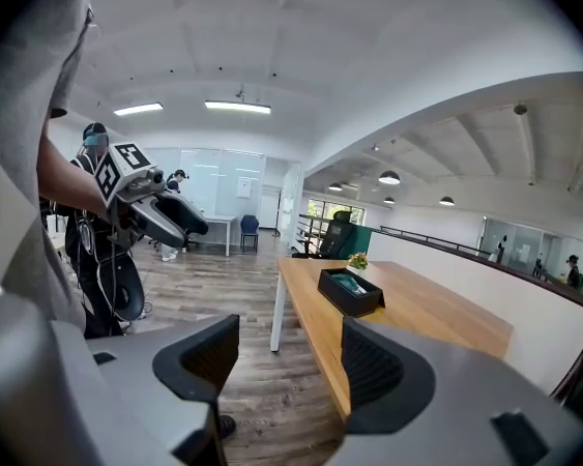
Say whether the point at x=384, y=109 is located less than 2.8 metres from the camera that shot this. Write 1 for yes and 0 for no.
1
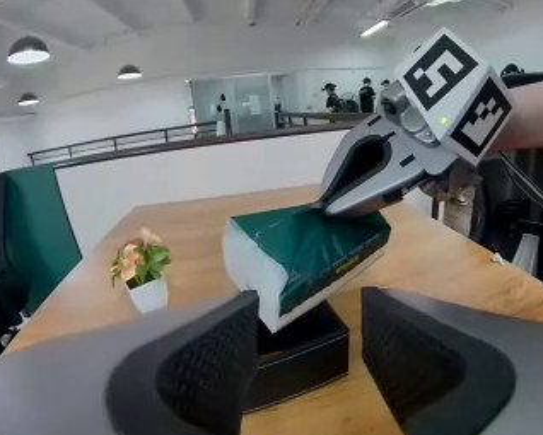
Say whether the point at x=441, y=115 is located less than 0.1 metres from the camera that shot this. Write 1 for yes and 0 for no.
0
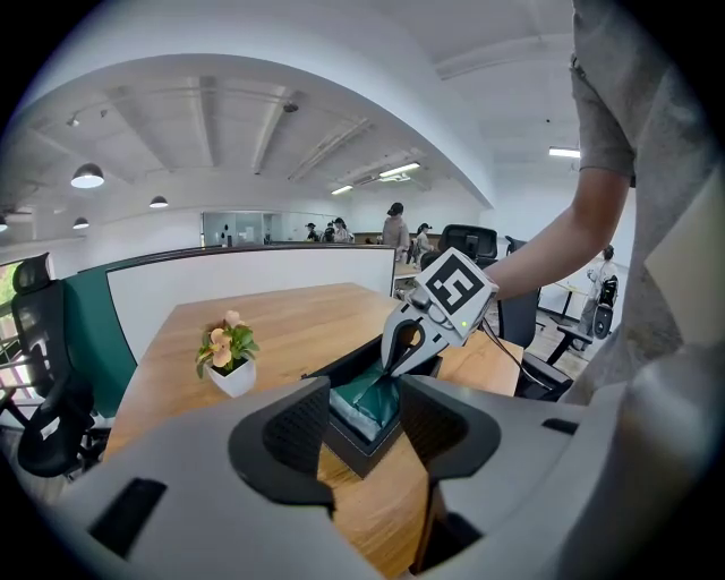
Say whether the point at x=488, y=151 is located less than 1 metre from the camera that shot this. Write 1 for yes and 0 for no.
0
